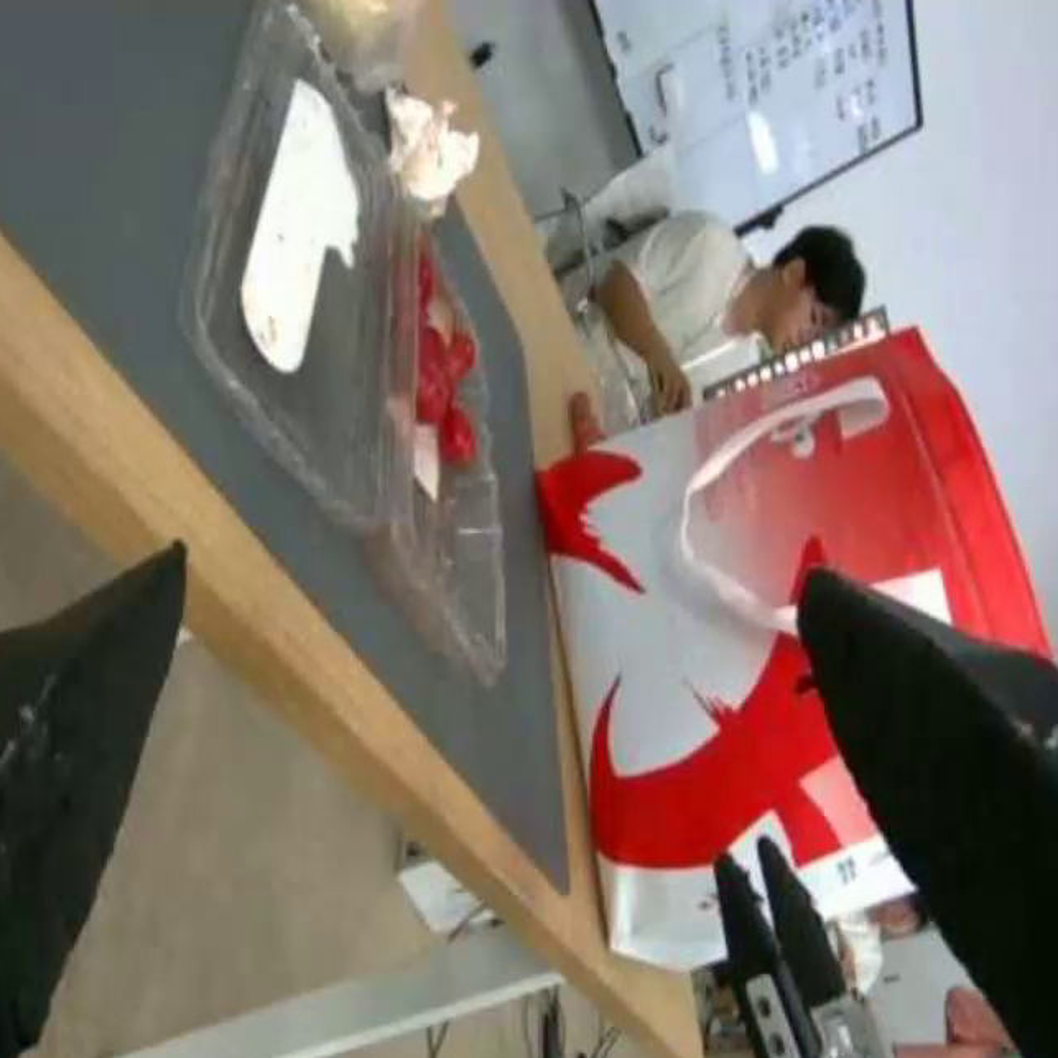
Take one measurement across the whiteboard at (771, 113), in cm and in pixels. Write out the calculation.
Real span ~ 103.8 cm
Edges: (627, 113), (920, 113)
Span in pixels = 920 - 627 = 293 px
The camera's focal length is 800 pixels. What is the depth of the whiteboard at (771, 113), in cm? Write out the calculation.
Depth = focal length * real span / span in pixels = 800 * 103.8 / 293 = 283.4 cm
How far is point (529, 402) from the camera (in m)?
0.692
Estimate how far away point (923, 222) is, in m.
3.015
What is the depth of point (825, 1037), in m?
0.272
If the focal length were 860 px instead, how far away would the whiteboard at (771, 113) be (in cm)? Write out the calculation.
Depth = focal length * real span / span in pixels = 860 * 103.8 / 293 = 304.7 cm
